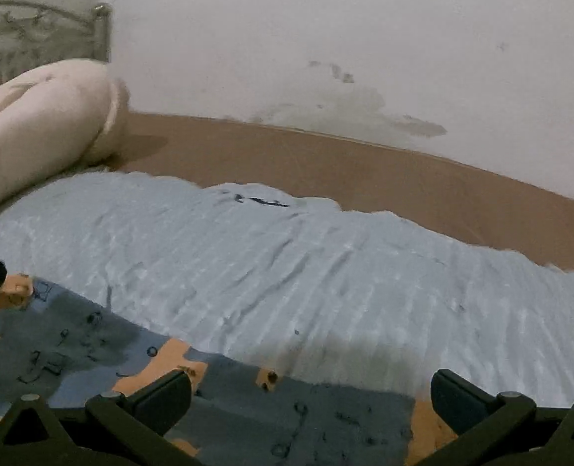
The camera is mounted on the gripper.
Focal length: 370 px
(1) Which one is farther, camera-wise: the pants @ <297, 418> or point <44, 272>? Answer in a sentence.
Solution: It's point <44, 272>.
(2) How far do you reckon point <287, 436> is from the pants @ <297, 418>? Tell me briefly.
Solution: Somewhere around 15 mm.
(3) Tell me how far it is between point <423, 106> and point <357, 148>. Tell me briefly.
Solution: Approximately 288 mm.
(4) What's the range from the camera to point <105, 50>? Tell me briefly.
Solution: Roughly 1561 mm from the viewpoint.
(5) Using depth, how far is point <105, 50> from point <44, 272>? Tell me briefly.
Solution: Straight line: 1691 mm.
